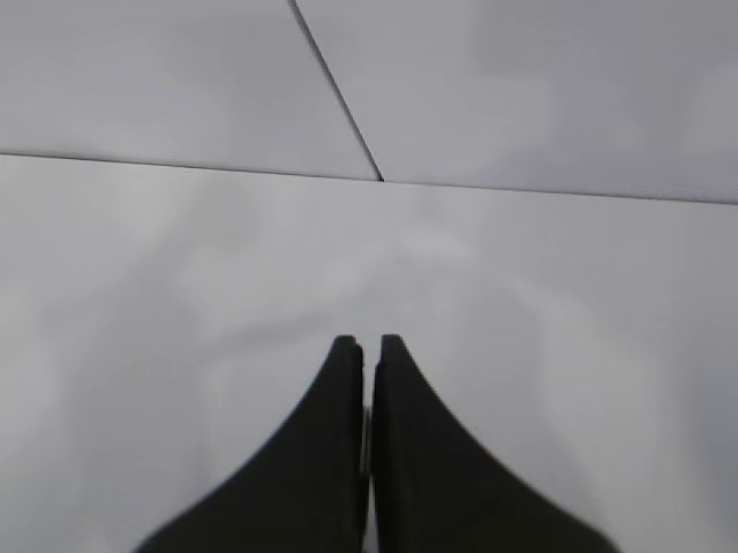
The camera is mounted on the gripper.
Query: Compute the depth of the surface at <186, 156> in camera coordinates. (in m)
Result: From the look of it, the surface at <186, 156> is 0.382 metres from the camera.
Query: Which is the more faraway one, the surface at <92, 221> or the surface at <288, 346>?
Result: Of the two, the surface at <92, 221> and the surface at <288, 346>, the farther is the surface at <92, 221>.
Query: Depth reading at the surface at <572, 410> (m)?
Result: In camera coordinates, the surface at <572, 410> has a depth of 0.253 metres.
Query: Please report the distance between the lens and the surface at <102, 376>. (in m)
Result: Along the camera's viewing axis, the surface at <102, 376> is 0.340 metres out.
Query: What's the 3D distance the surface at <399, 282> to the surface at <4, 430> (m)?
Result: In the real scene, the surface at <399, 282> and the surface at <4, 430> are separated by 0.254 metres, point to point.
